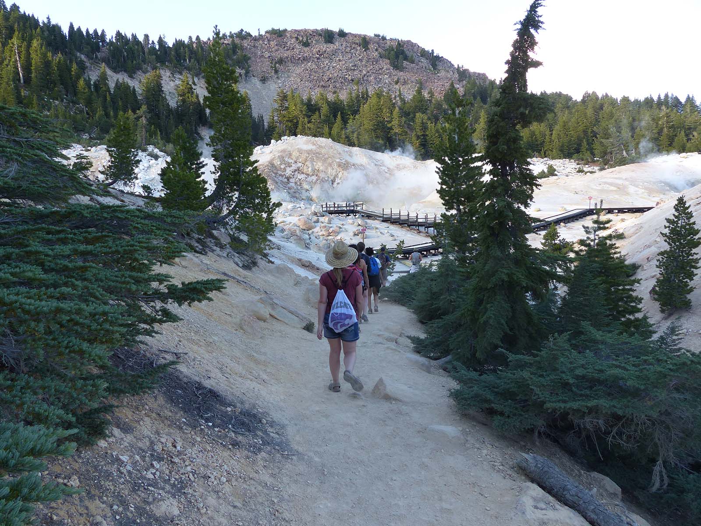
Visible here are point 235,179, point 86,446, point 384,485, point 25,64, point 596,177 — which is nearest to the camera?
point 86,446

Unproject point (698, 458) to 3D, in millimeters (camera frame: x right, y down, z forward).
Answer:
(4406, 2479, 5730)

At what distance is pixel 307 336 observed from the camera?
387 inches

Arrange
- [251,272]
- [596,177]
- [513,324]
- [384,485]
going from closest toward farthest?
[384,485], [513,324], [251,272], [596,177]

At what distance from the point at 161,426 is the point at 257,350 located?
13.3 feet

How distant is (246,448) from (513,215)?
246 inches

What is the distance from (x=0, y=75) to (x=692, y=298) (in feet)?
260

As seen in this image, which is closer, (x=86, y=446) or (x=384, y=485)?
(x=86, y=446)

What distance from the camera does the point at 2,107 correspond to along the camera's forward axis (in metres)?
7.67

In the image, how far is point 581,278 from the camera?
27.8ft

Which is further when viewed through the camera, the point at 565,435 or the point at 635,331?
the point at 635,331

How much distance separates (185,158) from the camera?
22.0m

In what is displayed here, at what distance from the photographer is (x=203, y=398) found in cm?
482

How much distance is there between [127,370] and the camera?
13.7ft

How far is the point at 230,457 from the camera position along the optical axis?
400 centimetres

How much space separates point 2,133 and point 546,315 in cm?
1006

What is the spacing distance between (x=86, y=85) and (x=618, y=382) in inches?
3474

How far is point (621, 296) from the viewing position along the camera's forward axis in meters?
13.4

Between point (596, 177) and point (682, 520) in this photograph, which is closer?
point (682, 520)

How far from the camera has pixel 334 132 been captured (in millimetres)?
79750

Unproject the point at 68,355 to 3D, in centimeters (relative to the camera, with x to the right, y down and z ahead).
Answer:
(-161, 53, 259)

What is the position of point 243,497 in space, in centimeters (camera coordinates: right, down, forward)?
(-85, 187, 360)

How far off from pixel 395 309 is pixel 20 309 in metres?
13.6
